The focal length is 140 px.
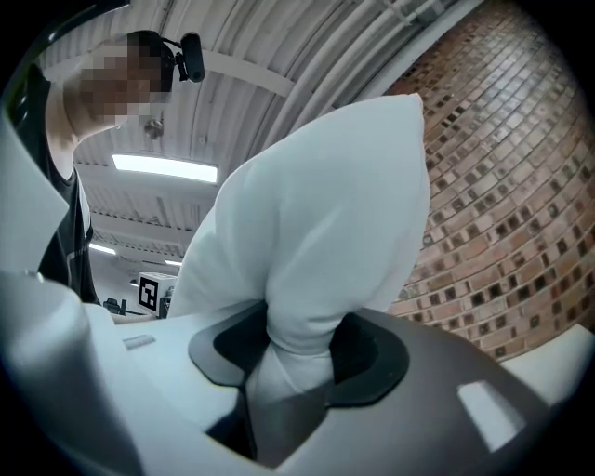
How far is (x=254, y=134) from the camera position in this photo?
53.57 inches

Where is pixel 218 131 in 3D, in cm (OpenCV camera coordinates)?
(-88.7, -112.9, 120.7)

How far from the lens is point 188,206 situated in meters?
2.149

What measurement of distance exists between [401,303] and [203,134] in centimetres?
218.4

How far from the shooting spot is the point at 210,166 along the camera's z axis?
1105mm

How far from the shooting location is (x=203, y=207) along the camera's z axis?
2.236 meters

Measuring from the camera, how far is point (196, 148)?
127.4 cm

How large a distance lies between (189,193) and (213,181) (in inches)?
39.97

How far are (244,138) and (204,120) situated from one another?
1.595 ft

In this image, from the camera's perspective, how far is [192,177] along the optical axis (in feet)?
3.750

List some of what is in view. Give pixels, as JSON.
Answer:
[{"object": "cushion", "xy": [298, 334]}]

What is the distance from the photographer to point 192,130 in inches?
43.24

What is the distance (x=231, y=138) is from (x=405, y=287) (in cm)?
199.1

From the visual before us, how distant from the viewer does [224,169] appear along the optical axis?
64.54 inches

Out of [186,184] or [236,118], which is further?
[186,184]

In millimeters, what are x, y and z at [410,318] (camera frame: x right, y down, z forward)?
(492, 371, 467)
